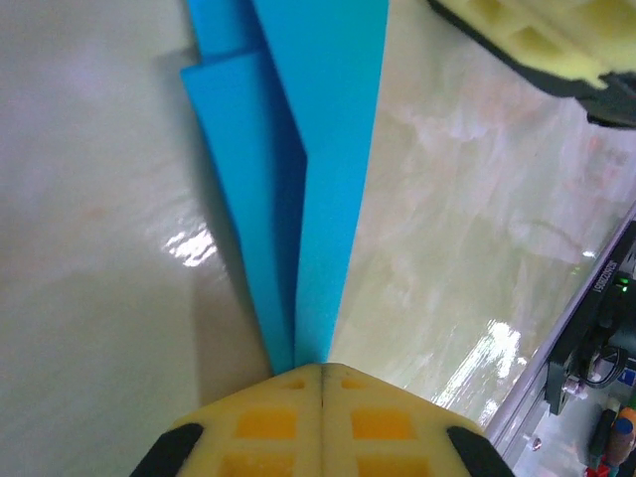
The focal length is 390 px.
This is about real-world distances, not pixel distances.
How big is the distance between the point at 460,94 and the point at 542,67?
0.03m

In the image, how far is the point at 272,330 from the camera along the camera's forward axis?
7.8 cm

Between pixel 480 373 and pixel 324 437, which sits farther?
pixel 480 373

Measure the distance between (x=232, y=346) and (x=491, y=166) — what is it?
0.10 m

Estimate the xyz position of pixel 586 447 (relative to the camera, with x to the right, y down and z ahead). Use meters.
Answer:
(0.404, 0.315, 0.581)

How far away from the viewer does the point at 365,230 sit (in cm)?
9.3

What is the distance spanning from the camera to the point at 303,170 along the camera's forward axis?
0.07 meters

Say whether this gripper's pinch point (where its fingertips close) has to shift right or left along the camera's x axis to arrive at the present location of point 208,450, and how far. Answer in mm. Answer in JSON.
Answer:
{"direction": "left", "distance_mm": 17}

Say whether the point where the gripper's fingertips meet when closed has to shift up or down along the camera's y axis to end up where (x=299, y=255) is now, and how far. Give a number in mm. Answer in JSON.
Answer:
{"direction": "up", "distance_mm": 26}

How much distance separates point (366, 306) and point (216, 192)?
0.05 m

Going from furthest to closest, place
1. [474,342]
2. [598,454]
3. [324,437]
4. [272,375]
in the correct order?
[598,454] > [474,342] > [272,375] > [324,437]

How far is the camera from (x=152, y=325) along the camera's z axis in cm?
6.2

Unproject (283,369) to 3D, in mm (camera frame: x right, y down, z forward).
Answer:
(-7, 28, 83)

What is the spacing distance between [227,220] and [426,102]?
0.201 ft

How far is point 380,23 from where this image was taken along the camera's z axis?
0.07m

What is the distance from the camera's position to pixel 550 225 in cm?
19.4

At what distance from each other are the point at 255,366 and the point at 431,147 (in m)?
0.07

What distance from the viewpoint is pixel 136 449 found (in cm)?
6.6

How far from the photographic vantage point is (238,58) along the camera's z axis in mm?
58

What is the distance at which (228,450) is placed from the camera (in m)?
0.06

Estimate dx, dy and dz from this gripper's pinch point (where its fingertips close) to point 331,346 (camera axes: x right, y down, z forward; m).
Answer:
(0.002, -0.003, 0.001)

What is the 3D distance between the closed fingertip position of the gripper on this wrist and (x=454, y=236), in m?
0.06

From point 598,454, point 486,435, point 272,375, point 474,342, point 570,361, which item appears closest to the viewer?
point 272,375

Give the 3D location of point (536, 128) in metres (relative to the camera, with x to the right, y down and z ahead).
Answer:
(0.085, -0.043, 0.151)

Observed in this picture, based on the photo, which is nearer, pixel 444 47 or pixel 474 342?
pixel 444 47

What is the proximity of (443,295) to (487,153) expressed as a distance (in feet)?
0.16

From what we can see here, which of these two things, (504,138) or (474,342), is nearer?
(504,138)
